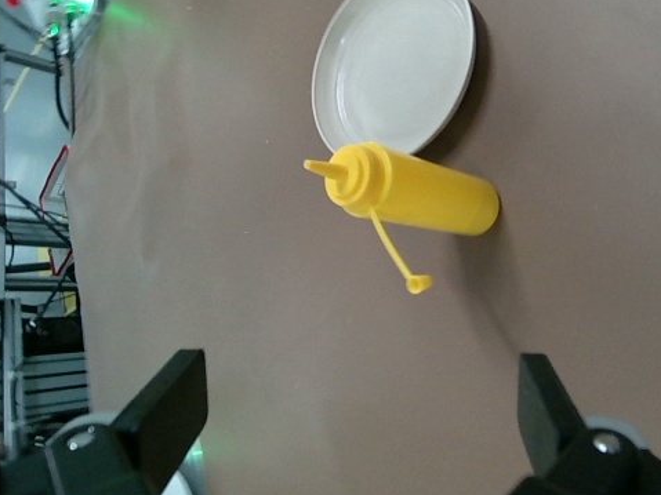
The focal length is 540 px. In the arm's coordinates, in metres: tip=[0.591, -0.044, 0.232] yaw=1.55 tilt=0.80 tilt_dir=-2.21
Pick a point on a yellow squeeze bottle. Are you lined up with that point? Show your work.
Yellow squeeze bottle: at (420, 193)
Spot straight below the gripper: (623, 349)
Error right in the image ≈ -0.078 m
Error up in the image ≈ 0.096 m
Image right, in the arm's axes = (cos(yaw), sin(yaw)) = (cos(1.55), sin(1.55)) = (0.021, 1.000)
Image up, in the arm's axes = (-sin(yaw), cos(yaw)) = (-1.000, 0.021)
Move = error right × image right + error up × image up = -0.078 × (0.021, 1.000) + 0.096 × (-1.000, 0.021) = (-0.098, -0.076) m
New position = tip + move = (0.591, -0.044) + (-0.098, -0.076) = (0.493, -0.120) m
Distance to move = √((-0.098)² + (-0.076)²) = 0.124 m
Lined up (within 0.02 m)? 0.124 ≥ 0.02, so no
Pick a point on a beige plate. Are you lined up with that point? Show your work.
Beige plate: at (396, 59)
Spot straight below the gripper: (623, 349)
Error right in the image ≈ -0.171 m
Error up in the image ≈ 0.265 m
Image right, in the arm's axes = (cos(yaw), sin(yaw)) = (cos(1.55), sin(1.55)) = (0.021, 1.000)
Image up, in the arm's axes = (-sin(yaw), cos(yaw)) = (-1.000, 0.021)
Move = error right × image right + error up × image up = -0.171 × (0.021, 1.000) + 0.265 × (-1.000, 0.021) = (-0.269, -0.165) m
New position = tip + move = (0.591, -0.044) + (-0.269, -0.165) = (0.322, -0.209) m
Distance to move = √((-0.269)² + (-0.165)²) = 0.316 m
Lined up (within 0.02 m)? 0.316 ≥ 0.02, so no
